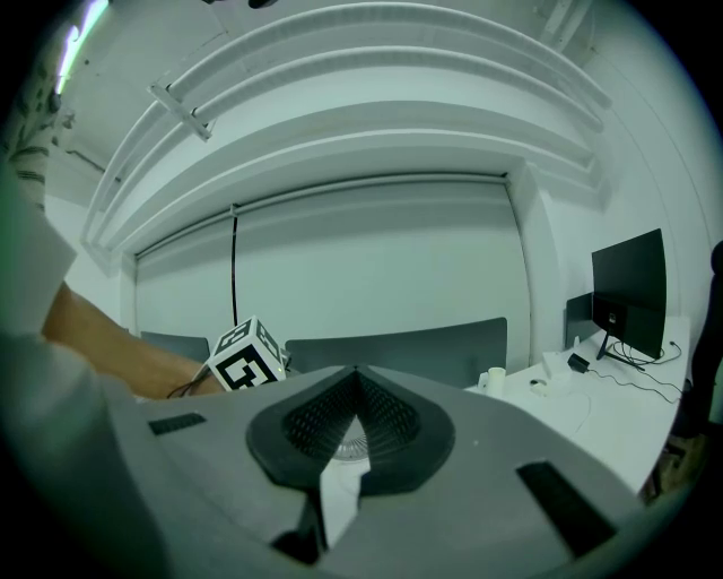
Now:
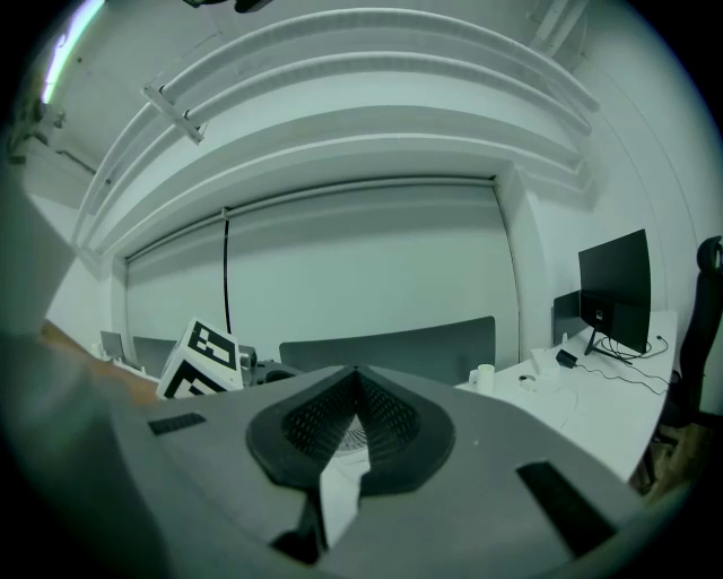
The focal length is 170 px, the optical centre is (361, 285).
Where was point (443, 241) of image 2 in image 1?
[454, 239]
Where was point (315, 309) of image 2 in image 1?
[323, 307]
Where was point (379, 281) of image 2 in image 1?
[387, 279]
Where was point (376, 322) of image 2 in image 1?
[384, 322]
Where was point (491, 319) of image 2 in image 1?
[503, 320]
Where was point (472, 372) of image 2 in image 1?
[482, 375]
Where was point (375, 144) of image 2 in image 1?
[385, 140]
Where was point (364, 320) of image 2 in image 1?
[372, 319]
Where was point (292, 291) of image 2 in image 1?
[299, 288]
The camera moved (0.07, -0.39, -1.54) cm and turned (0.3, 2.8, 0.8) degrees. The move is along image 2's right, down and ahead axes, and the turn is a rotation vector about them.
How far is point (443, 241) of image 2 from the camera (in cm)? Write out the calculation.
Match in image 1: (454, 239)
Lens distortion: too large to triangulate
Estimated depth ≈ 83.9 cm
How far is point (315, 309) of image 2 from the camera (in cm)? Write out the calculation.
Match in image 1: (323, 307)
Lens distortion: small
With the camera's turn undone = (323, 307) rotated by (-0.3, -2.8, -0.8) degrees = (314, 309)
Shift in x = 314 - 315 = -1 px, too small to triangulate
Estimated depth ≈ 83.5 cm
